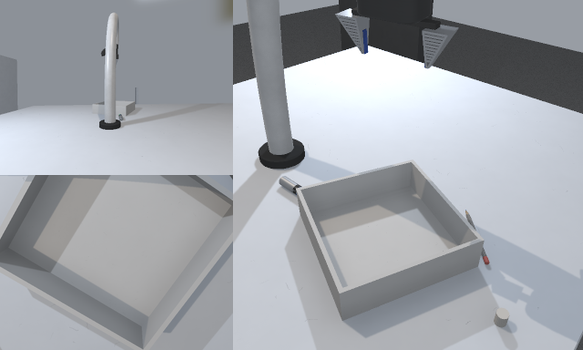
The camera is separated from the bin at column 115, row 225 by 368 mm.
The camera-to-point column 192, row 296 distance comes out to 396 mm.
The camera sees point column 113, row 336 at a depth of 355 mm.
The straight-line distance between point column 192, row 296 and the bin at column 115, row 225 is 143 mm.
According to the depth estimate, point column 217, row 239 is 335 mm from the camera.
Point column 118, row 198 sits 357 mm from the camera.
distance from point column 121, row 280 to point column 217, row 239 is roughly 134 mm
